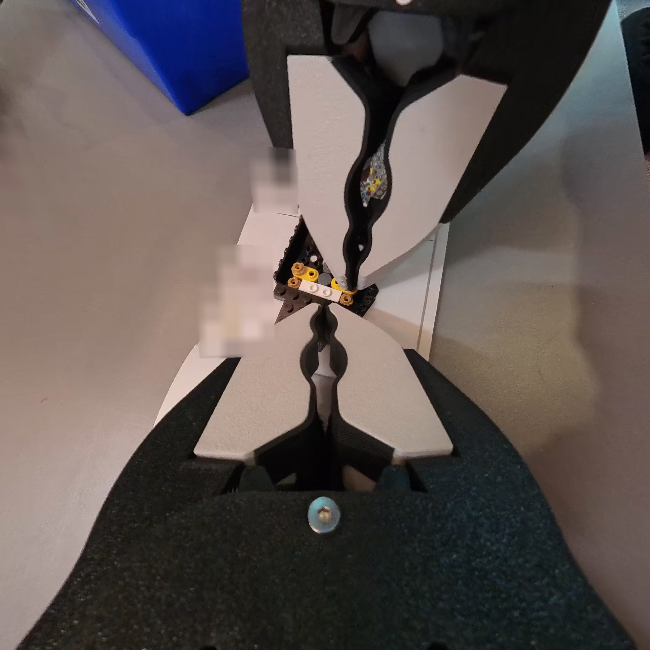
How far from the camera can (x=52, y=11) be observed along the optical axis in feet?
0.858

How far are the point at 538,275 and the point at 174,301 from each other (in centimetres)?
21.8

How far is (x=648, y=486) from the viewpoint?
127mm

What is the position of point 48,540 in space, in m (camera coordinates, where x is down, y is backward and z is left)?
(0.105, -0.132, 0.134)

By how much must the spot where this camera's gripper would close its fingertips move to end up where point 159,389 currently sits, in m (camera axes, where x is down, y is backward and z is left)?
(0.044, -0.008, 0.092)

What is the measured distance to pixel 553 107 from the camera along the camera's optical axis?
7.2 cm

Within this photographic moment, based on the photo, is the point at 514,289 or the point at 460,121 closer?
the point at 460,121

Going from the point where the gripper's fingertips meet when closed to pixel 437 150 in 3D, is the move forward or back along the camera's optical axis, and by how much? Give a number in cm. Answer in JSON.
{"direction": "back", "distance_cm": 5.8}

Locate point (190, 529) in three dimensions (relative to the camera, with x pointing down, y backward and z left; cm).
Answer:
(3.6, -4.8, 2.4)

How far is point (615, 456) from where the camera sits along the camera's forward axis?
131mm

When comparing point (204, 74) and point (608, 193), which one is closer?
point (608, 193)

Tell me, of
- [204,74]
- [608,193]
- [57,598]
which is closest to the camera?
[57,598]

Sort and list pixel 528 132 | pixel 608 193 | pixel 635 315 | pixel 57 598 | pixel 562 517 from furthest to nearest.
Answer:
pixel 608 193, pixel 635 315, pixel 562 517, pixel 528 132, pixel 57 598

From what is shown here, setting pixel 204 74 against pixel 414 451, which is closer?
pixel 414 451

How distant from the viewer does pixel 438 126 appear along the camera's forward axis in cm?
8.2

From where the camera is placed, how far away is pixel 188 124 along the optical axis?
0.689 ft

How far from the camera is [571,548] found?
0.399ft

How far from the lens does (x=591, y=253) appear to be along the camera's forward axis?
6.38 inches

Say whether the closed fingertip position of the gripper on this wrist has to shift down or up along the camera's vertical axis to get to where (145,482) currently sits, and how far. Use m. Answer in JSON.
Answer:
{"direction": "down", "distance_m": 0.043}

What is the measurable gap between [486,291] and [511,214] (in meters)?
0.058

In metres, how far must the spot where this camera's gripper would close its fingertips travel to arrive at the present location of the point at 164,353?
0.097

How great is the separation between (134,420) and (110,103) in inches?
9.94

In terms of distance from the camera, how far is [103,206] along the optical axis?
19.1 cm

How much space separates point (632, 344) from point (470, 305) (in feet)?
0.277

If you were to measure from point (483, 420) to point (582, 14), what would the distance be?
0.095m

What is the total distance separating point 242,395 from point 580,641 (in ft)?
0.248

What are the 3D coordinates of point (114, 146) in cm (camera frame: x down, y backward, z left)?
(-13.6, -20.7, 16.0)
